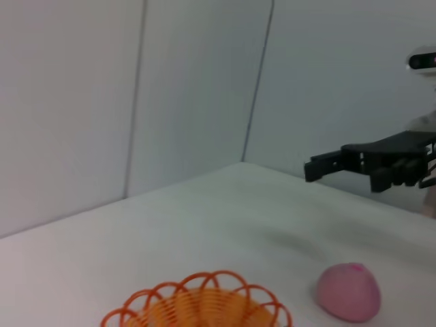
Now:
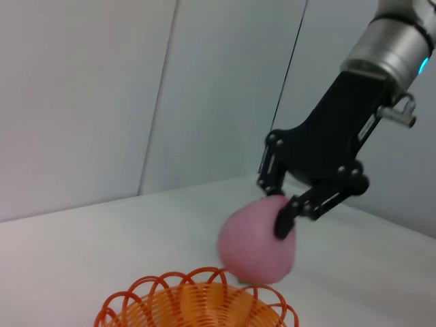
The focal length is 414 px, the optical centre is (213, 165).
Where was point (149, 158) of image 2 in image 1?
[133, 159]
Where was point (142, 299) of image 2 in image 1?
[137, 313]
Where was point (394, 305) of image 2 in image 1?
[381, 288]
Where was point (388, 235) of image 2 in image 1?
[372, 214]
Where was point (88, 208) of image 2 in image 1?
[76, 215]
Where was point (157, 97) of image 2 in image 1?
[135, 98]
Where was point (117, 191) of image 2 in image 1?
[103, 195]
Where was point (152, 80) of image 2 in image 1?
[129, 82]
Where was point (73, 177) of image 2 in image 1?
[58, 187]
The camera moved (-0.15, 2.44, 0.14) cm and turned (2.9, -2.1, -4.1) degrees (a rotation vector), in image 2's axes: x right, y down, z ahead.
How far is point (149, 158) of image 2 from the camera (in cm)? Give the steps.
Match in image 1: (133, 159)
Lens distortion: small
Without the rotation = (133, 159) rotated by (-2.9, 2.1, 4.1) degrees = (148, 175)
Disparity in y = 175 - 158 = 17 px
Pixels from centre = 175 - 165 = 10 px
Depth = (focal length * move down - pixels from centre * move ahead) / disparity = (414 * 2.44 - 10 * 0.14) / 17 = (1010.16 - 1.4) / 17 = 1008.76 / 17 = 59.3 cm
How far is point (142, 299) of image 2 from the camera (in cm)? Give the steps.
Match in image 1: (137, 313)
Lens distortion: small
Without the rotation = (137, 313) rotated by (-2.9, 2.1, 4.1) degrees = (140, 331)
Disparity in y = 331 - 299 = 32 px
Pixels from centre = 331 - 165 = 166 px
Depth = (focal length * move down - pixels from centre * move ahead) / disparity = (414 * 2.44 - 166 * 0.14) / 32 = (1010.16 - 23.24) / 32 = 986.92 / 32 = 30.8 cm
